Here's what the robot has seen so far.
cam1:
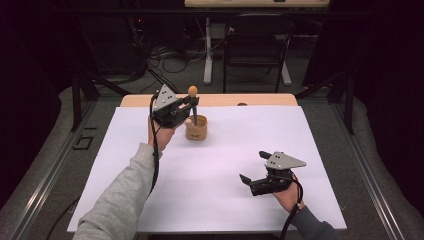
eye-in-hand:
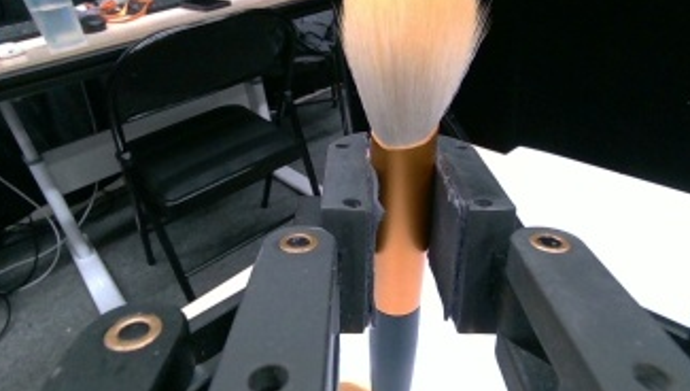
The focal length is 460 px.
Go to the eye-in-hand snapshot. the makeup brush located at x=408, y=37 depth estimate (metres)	0.08
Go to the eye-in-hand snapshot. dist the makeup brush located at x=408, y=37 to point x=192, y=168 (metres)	1.11
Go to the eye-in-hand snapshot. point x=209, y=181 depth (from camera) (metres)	1.07
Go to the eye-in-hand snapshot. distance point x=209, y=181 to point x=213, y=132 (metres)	0.26
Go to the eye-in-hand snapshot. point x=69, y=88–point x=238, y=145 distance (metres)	0.74
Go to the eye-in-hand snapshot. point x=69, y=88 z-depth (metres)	1.53
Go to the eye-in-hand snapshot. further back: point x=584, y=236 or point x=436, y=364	point x=584, y=236
